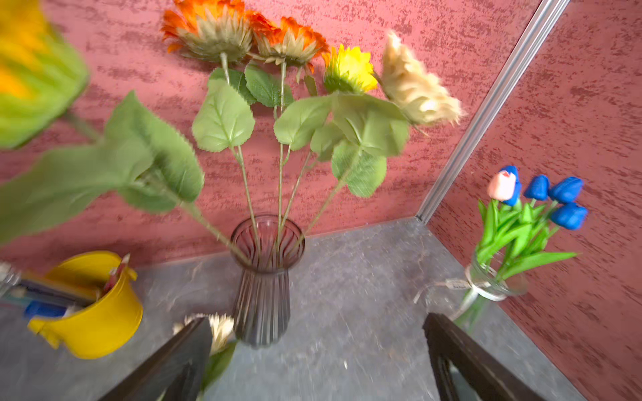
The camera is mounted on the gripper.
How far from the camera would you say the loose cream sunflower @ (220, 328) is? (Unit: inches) I'd estimate 13.9 inches.
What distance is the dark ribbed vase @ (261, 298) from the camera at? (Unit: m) The camera is 0.321 meters from the dark ribbed vase @ (261, 298).
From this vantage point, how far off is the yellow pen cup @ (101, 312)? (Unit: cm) 30.1 centimeters, roughly.
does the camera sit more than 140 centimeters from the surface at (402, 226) No
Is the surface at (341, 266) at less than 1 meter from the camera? Yes
